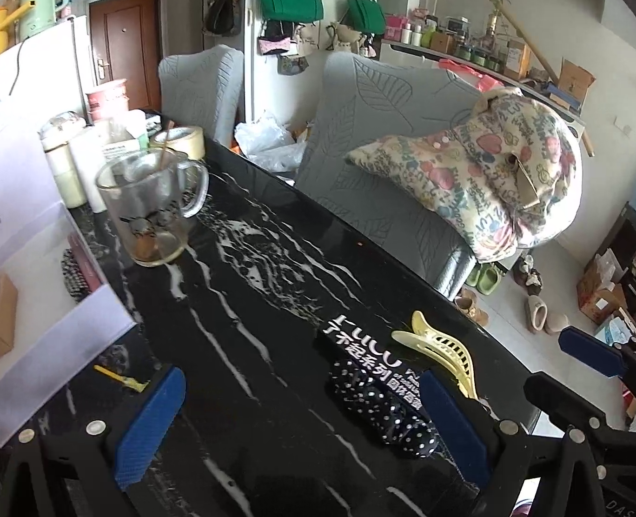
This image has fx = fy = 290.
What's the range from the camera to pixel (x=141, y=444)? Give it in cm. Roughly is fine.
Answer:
roughly 6 cm
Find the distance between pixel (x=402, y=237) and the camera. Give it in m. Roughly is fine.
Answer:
roughly 0.47 m
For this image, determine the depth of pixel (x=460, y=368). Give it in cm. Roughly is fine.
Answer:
roughly 21 cm
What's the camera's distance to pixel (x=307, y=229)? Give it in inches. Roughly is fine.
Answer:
roughly 13 in
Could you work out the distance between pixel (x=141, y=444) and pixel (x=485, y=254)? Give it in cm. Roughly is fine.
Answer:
roughly 44 cm
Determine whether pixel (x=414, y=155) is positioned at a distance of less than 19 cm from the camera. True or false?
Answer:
false
